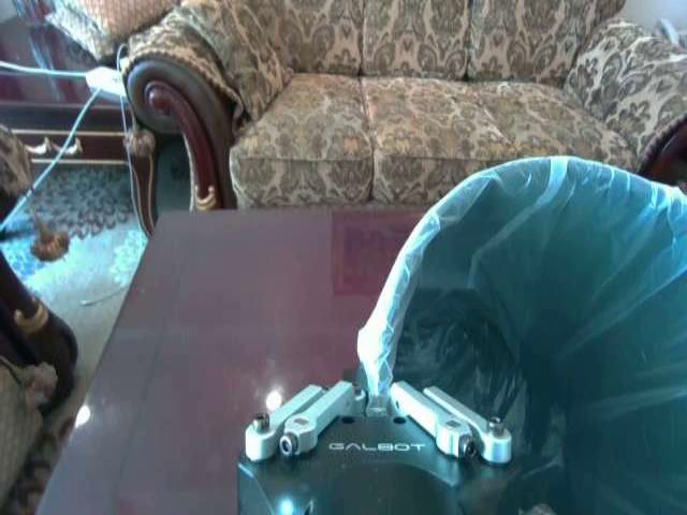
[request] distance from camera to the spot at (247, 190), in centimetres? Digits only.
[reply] 132.5
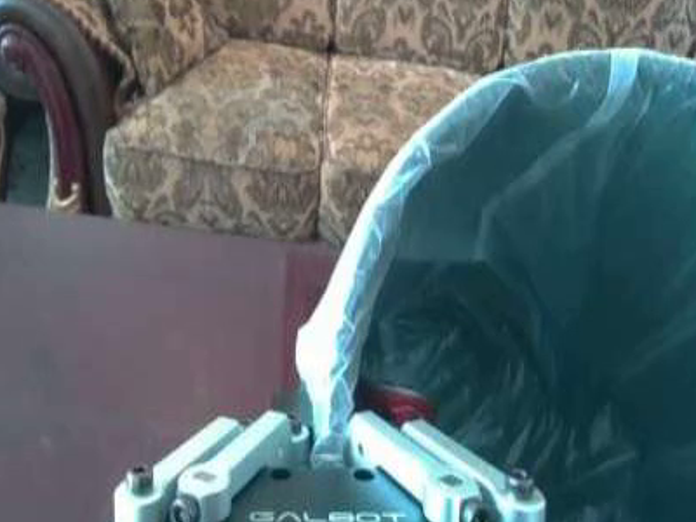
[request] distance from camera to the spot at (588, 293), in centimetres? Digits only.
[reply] 30.9
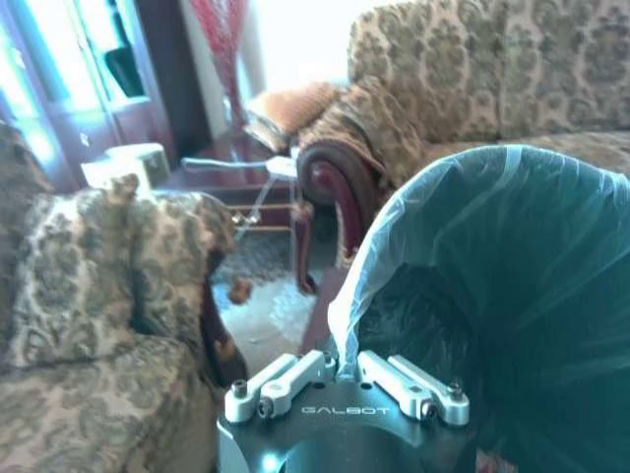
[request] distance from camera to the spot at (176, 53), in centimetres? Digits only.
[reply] 209.4
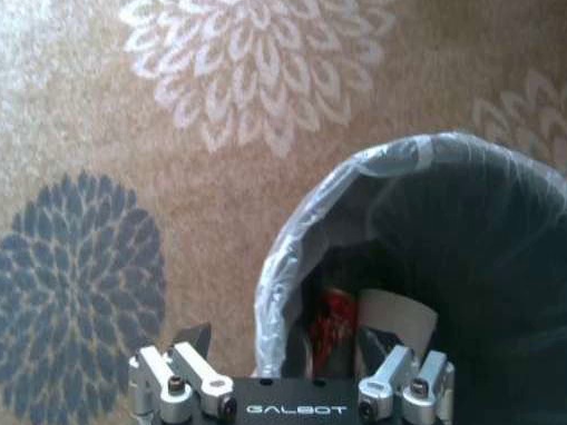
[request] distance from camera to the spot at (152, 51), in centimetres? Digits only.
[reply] 55.0
